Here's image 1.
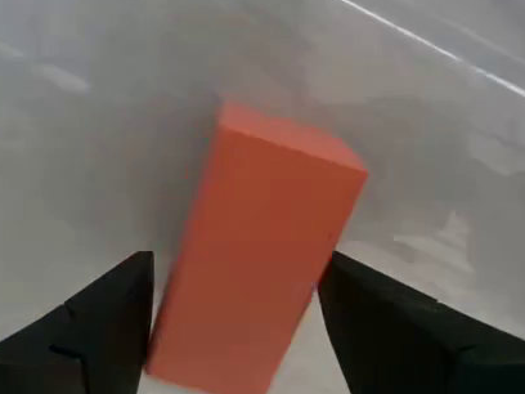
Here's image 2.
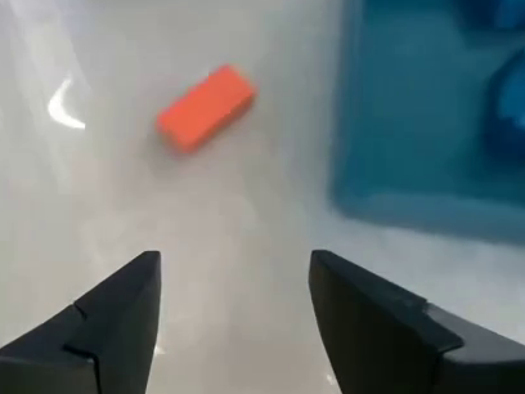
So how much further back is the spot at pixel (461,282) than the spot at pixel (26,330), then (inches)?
~1.3 in
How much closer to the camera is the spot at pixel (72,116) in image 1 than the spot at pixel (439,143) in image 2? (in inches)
6.9 in
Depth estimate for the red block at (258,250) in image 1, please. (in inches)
~3.2 in
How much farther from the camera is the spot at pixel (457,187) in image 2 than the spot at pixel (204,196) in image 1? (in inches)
7.4 in
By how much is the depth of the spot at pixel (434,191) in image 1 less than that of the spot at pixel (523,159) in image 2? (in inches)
6.4 in
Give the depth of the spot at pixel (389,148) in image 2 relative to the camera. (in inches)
~10.7 in
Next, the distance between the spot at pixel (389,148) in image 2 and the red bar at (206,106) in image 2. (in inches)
~4.6 in
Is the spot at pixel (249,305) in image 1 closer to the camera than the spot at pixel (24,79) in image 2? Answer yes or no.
yes
